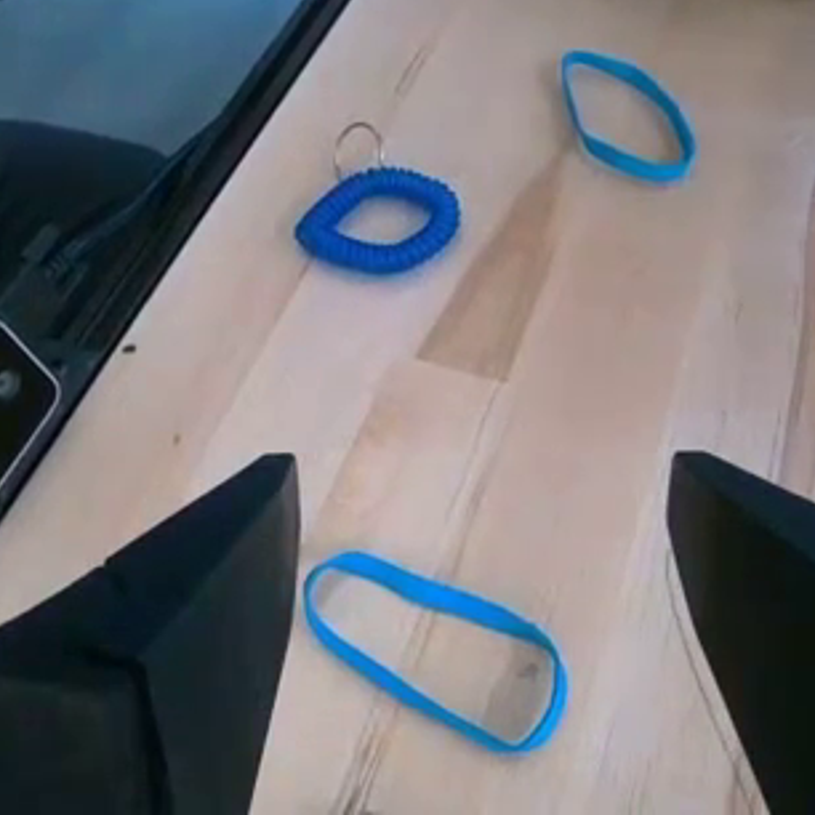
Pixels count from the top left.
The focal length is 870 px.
measured depth of the blue coil at column 398, row 185: 319 mm.
the blue coil at column 398, row 185 aperture needed: 56 mm.
